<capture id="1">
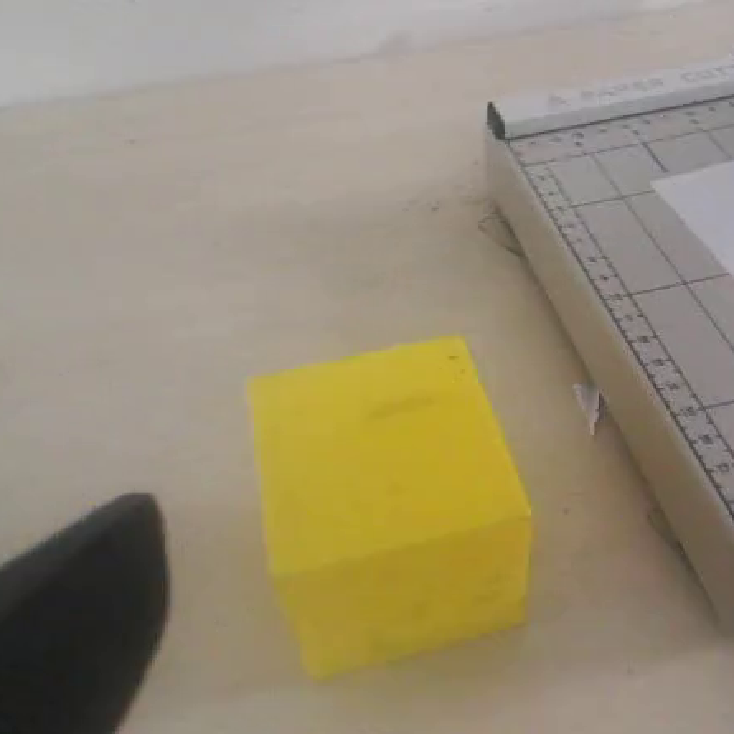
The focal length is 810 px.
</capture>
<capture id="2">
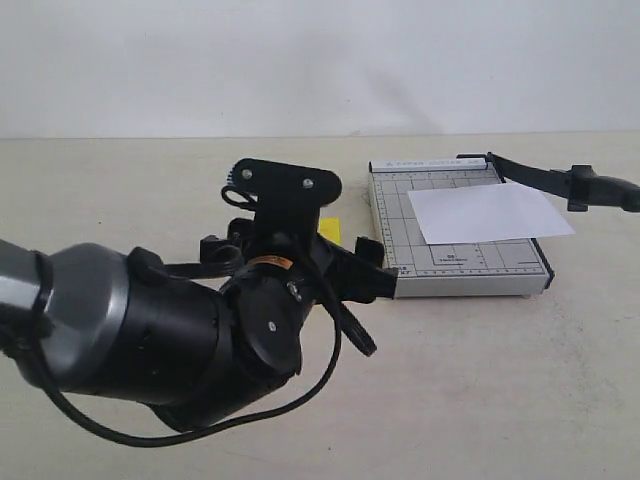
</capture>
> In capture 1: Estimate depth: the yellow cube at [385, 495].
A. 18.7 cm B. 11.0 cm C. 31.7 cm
A
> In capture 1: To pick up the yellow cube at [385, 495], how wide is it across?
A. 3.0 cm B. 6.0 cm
B
